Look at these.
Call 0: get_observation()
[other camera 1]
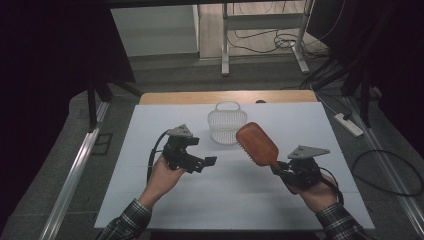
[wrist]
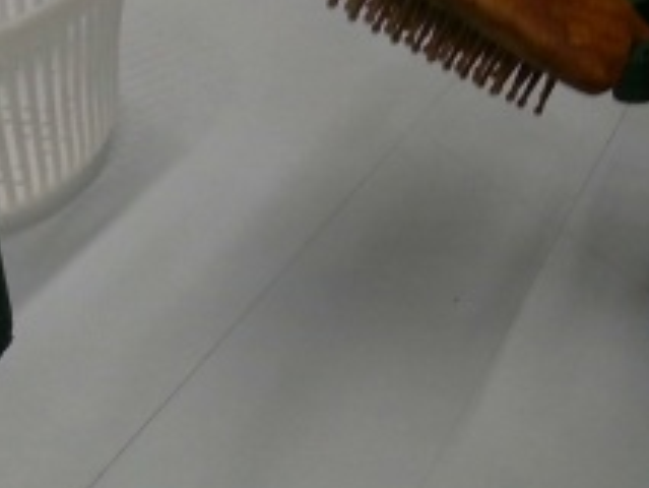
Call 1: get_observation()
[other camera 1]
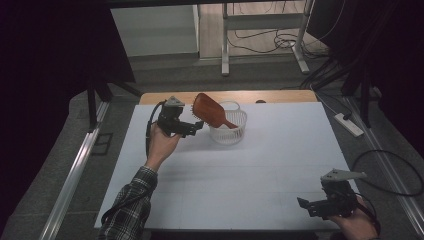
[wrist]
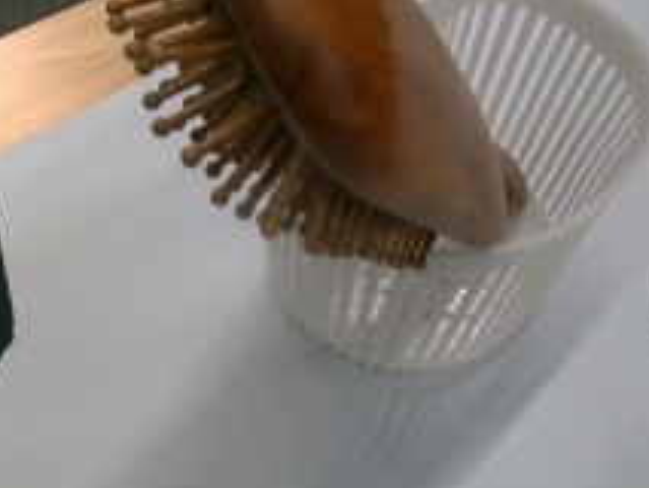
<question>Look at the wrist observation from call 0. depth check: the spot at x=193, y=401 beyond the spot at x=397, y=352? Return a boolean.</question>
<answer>False</answer>
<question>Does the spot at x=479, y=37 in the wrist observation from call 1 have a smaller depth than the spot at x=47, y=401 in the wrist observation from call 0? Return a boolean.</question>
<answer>False</answer>
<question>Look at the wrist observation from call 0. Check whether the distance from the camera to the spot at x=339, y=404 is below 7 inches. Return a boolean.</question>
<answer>False</answer>
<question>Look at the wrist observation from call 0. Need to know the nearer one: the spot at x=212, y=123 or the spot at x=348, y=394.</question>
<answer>The spot at x=348, y=394</answer>
